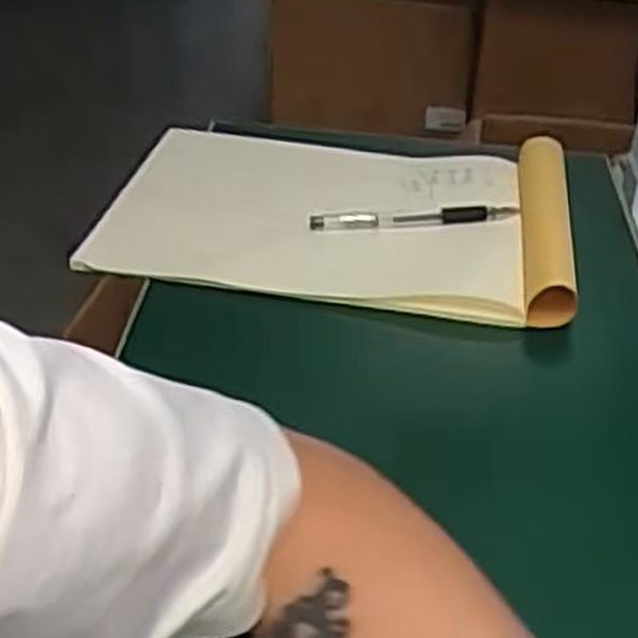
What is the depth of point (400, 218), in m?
0.606
